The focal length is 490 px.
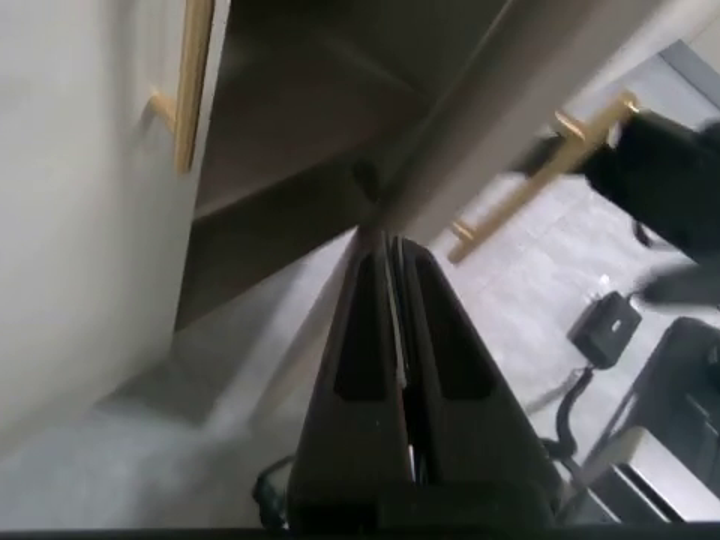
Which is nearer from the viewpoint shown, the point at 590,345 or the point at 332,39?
the point at 332,39

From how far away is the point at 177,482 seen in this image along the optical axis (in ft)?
2.302

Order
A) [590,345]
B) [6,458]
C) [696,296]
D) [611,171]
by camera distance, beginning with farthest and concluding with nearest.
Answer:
[590,345] > [6,458] > [611,171] > [696,296]

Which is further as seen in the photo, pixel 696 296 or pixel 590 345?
pixel 590 345

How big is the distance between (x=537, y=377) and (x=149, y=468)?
31.31 inches

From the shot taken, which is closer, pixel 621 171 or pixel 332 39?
pixel 621 171

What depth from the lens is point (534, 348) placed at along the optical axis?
1104mm

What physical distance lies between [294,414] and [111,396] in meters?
0.287

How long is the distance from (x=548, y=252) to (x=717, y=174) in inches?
42.86

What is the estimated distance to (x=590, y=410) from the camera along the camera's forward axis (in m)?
1.090

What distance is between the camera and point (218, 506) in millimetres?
710

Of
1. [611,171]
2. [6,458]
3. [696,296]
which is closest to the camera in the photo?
[696,296]

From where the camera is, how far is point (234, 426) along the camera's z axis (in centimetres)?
77.1

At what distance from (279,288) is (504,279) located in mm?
548

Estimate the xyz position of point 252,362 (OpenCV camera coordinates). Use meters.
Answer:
(-0.183, 0.159, 0.834)

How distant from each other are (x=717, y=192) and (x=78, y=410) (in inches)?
30.81

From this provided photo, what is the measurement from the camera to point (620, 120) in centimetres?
25.6

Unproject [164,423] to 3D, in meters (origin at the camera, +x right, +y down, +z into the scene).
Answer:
(-0.297, 0.234, 0.732)

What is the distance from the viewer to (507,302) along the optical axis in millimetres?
1130

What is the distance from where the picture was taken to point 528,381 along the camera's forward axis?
105.3 centimetres

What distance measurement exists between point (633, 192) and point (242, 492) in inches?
27.04

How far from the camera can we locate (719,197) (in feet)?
0.762

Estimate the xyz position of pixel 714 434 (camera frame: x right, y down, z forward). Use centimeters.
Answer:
(34.8, 16.1, 47.0)
